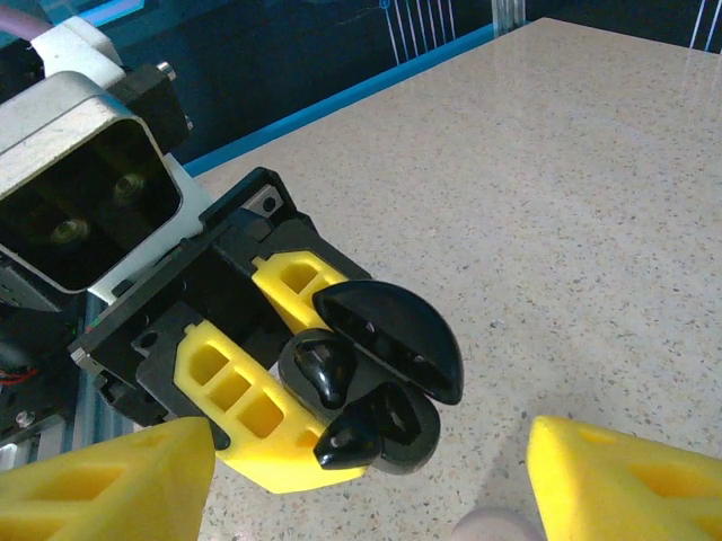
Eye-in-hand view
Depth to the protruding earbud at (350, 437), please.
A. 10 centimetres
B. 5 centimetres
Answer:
A
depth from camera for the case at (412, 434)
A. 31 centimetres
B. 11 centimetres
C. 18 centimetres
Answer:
B
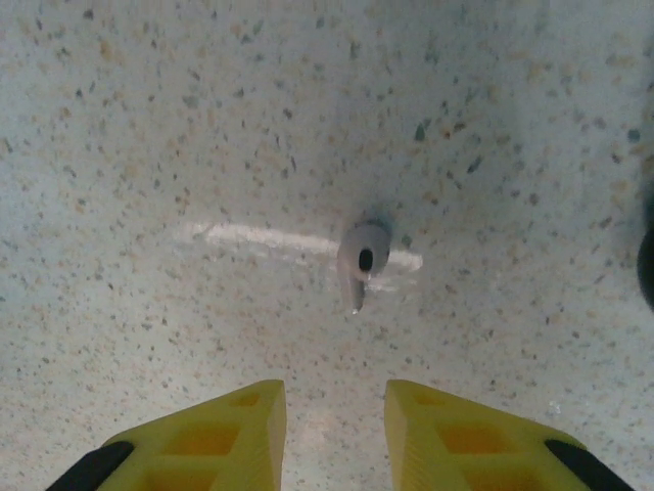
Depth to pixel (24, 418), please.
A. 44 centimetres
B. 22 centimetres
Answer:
B
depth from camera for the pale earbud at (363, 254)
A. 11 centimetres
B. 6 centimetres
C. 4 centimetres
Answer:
A
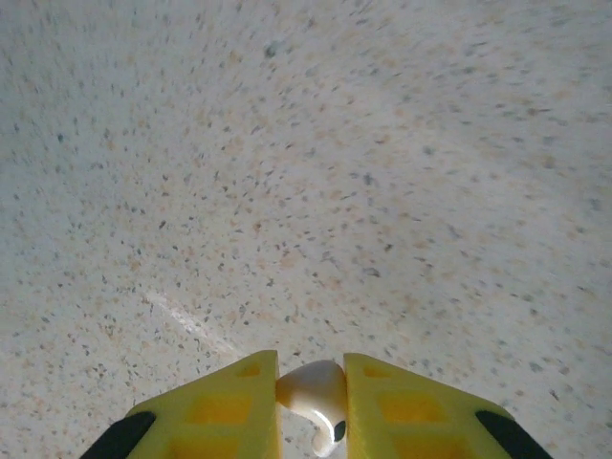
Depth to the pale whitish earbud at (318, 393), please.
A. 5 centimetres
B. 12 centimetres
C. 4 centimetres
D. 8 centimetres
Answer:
D
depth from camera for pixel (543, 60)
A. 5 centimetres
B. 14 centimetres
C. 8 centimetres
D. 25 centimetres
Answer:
B
